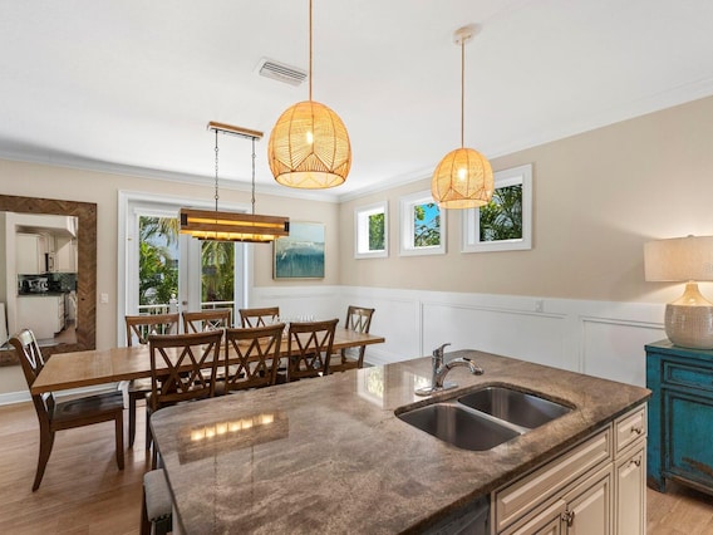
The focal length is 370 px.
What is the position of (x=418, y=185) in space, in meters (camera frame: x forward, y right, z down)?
(4.74, 0.79, -1.06)

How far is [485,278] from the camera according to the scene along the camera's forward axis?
3937 millimetres

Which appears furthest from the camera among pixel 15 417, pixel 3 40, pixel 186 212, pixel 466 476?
pixel 15 417

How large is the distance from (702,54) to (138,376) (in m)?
4.05

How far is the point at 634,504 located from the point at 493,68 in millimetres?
2437

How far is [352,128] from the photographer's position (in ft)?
10.9

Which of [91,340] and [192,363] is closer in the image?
[192,363]

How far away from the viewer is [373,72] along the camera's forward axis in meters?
2.38

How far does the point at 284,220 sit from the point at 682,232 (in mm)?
2986

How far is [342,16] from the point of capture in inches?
73.2

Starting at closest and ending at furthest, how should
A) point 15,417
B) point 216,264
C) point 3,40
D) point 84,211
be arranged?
point 3,40 → point 15,417 → point 84,211 → point 216,264

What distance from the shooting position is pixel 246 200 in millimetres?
5273

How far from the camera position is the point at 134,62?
2.23 metres

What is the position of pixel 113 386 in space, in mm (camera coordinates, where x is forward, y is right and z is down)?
(4366, -2923, 1426)

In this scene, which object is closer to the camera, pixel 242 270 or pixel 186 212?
pixel 186 212

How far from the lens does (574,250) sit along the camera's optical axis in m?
3.22

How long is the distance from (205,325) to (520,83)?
3674 mm

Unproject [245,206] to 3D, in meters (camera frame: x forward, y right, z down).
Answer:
(5.27, -1.60, -0.88)

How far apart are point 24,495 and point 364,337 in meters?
2.63

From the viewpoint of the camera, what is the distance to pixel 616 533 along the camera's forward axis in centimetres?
150

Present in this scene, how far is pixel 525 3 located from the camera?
5.90 ft

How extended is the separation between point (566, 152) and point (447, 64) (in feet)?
5.36

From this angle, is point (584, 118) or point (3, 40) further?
point (584, 118)
